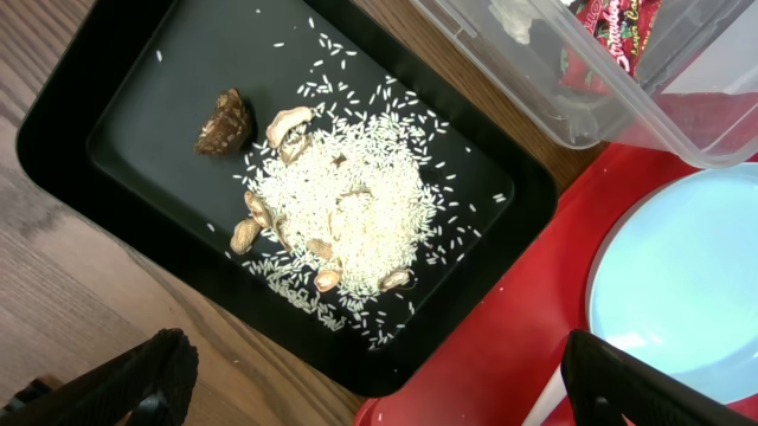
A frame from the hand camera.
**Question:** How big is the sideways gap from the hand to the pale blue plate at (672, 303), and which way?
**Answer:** The arm's lateral step to align the jaws with the pale blue plate is 22.2 cm to the right.

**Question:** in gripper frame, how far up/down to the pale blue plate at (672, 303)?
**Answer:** The up/down move of the end effector in its own frame that lines it up with the pale blue plate at (672, 303) is 11.5 cm down.

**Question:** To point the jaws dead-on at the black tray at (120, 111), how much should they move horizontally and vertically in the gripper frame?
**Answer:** For a straight-on approach to the black tray, shift the end effector 16.6 cm to the left and 2.4 cm up.

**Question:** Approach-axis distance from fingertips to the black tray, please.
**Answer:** The black tray lies ahead of the gripper tips, along the gripper axis, by 17.7 cm.

